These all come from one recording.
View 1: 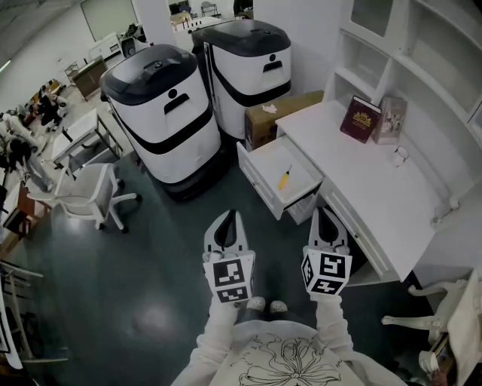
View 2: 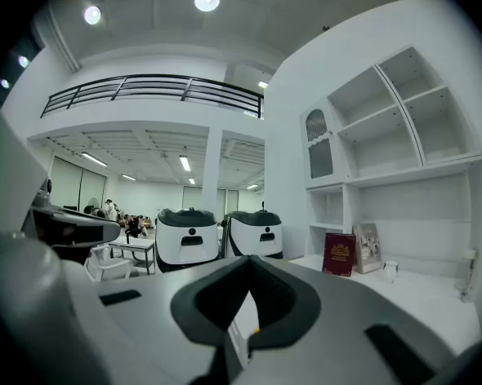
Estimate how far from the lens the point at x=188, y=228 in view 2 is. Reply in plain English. As far as I can tell, the point at x=188, y=228 in view 2 is 0.94 m from the camera.
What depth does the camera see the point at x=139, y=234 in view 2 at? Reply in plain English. Seen from the camera, the point at x=139, y=234 in view 2 lies at a depth of 4.39 m.
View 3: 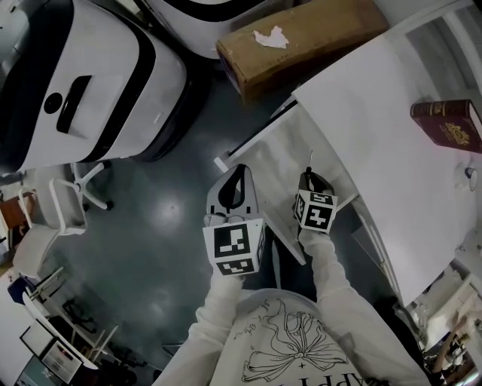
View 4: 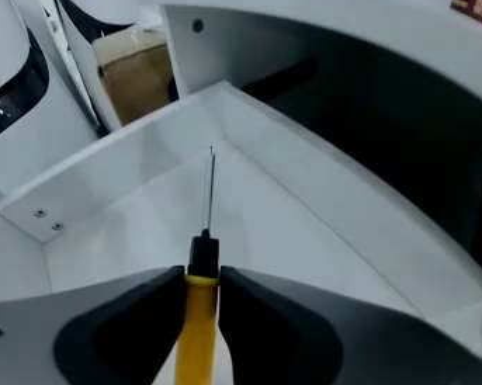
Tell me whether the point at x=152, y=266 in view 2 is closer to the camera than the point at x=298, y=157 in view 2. No
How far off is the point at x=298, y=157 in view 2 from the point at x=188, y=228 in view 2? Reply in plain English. In the real scene, the point at x=188, y=228 in view 2 and the point at x=298, y=157 in view 2 are separated by 1.37 m, point to point.
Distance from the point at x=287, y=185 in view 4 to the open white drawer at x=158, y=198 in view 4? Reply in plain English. The distance from the open white drawer at x=158, y=198 in view 4 to the point at x=287, y=185 in view 4 is 0.15 m.
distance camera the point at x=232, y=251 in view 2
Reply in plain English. Relative to the camera, the point at x=232, y=251 in view 2 sits at a depth of 1.19 m.
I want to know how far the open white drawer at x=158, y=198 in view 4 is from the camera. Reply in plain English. The camera sees the open white drawer at x=158, y=198 in view 4 at a depth of 0.24 m.
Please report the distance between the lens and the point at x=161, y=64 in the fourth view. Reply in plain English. The camera is separated from the point at x=161, y=64 in the fourth view by 0.29 m.
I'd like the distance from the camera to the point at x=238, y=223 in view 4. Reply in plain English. The picture puts the point at x=238, y=223 in view 4 at a depth of 0.22 m.
